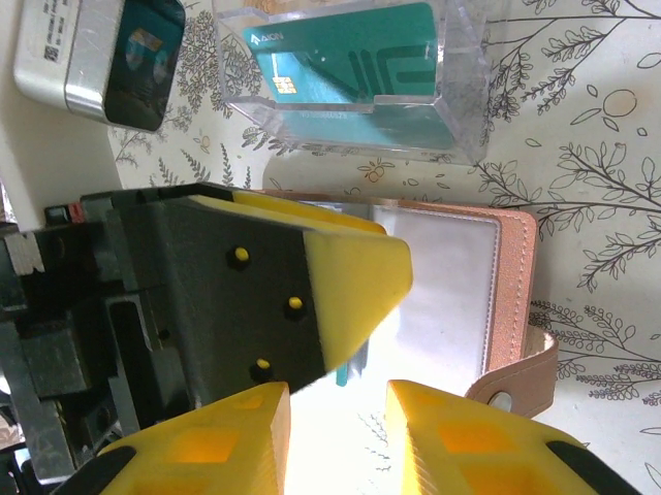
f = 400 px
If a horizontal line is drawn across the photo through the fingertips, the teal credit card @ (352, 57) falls above it.
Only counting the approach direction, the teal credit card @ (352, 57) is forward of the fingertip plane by 9.5 cm.
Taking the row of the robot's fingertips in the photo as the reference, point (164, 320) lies above it.
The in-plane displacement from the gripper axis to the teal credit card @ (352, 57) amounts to 0.7 cm right and 7.3 cm up.
